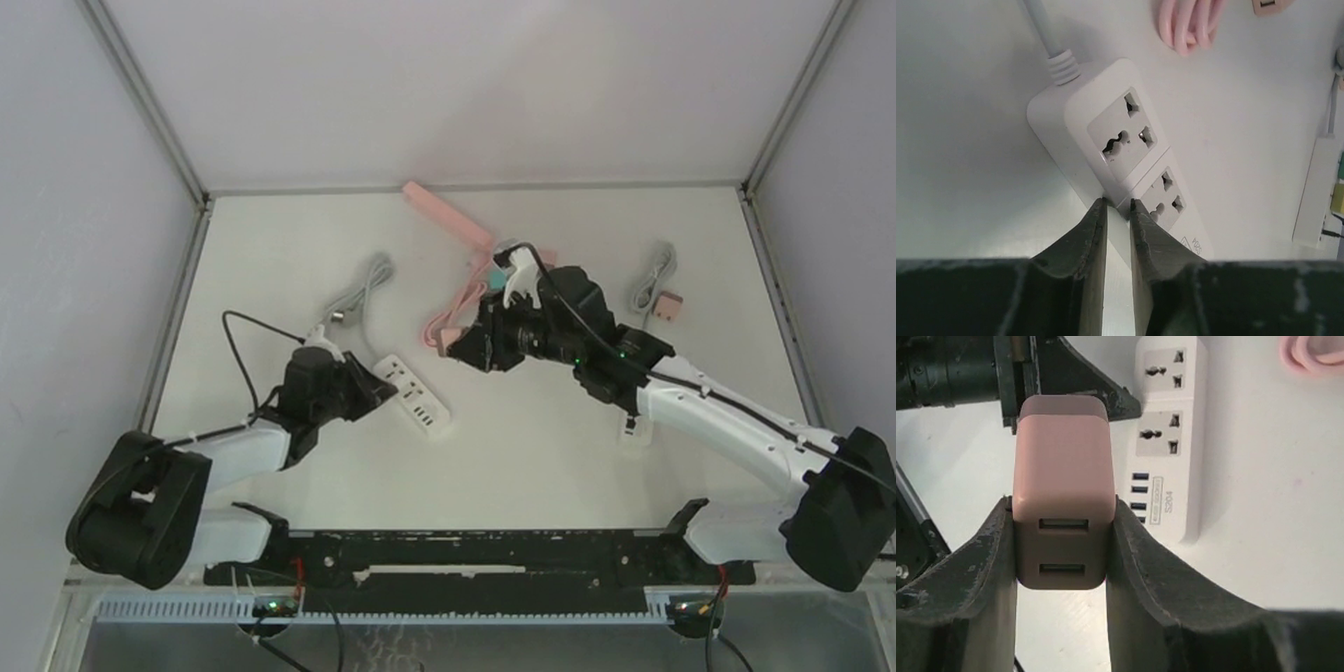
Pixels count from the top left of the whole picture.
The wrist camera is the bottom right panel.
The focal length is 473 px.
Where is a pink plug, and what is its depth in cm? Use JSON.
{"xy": [1062, 485], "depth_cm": 11.3}
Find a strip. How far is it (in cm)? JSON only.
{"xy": [1171, 431], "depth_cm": 33.9}
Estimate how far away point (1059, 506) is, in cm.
11.3
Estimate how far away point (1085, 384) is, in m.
0.329
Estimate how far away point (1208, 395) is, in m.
0.360
